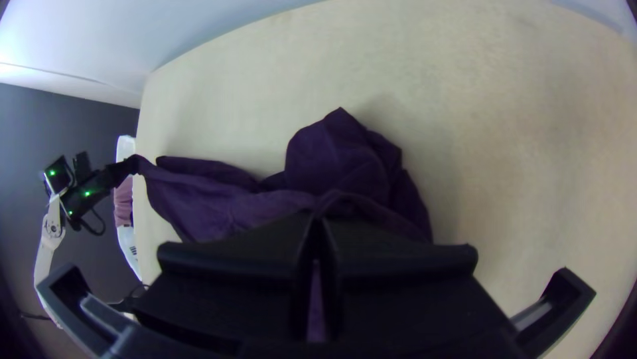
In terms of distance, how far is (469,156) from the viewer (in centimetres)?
16.3

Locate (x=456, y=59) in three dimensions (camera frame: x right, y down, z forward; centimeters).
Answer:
(12.7, -8.6, 17.1)

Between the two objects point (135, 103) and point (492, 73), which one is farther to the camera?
point (135, 103)

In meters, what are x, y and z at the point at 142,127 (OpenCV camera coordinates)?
(-0.526, -0.074, 0.529)

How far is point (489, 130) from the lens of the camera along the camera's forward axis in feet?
0.510

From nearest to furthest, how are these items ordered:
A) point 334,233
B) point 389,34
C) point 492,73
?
point 334,233 → point 492,73 → point 389,34

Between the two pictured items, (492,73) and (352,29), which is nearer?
(492,73)

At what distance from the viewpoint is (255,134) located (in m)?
0.280

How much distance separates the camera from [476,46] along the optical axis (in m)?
0.161

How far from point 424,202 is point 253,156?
8.05 inches

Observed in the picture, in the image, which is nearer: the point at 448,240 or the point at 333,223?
the point at 333,223

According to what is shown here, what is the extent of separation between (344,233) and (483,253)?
0.172 meters

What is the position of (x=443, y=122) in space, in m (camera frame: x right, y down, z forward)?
(0.108, -0.026, 0.176)

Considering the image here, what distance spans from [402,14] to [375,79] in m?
0.082

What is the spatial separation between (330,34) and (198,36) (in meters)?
0.330

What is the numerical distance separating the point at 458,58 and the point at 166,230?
1.928ft

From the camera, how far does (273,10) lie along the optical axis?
1.045 ft

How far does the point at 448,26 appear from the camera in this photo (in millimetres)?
174

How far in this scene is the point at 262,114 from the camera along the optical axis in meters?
0.278

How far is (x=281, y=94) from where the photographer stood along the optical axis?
0.870 ft

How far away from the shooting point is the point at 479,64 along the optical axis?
6.29 inches

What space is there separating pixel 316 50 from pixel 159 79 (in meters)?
0.506

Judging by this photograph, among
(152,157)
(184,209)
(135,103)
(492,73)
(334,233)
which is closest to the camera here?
(334,233)
